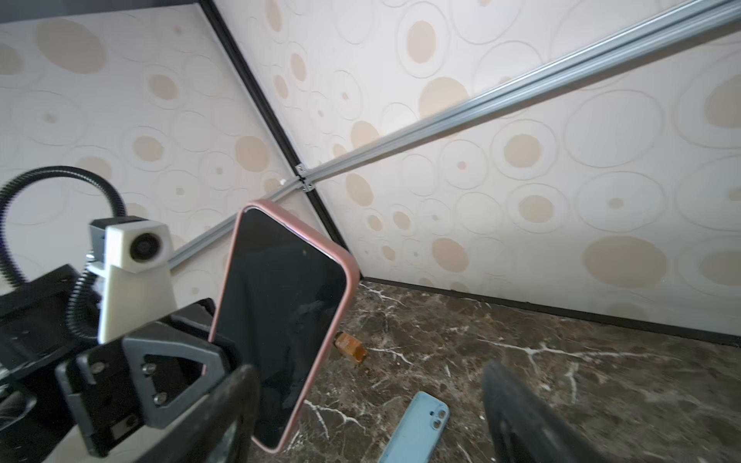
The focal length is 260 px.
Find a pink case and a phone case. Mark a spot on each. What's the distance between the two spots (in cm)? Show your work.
Pink case: pixel (315, 238), depth ~ 12.5 cm
Phone case: pixel (413, 442), depth ~ 45.5 cm
Offset across the image ~ 36.3 cm
Depth offset = 45.5 - 12.5 = 33.0 cm
Distance = sqrt(offset across the image**2 + depth offset**2) = sqrt(36.3**2 + 33.0**2) = 49.1 cm
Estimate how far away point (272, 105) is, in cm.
83.0
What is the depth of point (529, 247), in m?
0.54
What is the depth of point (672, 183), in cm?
35.6
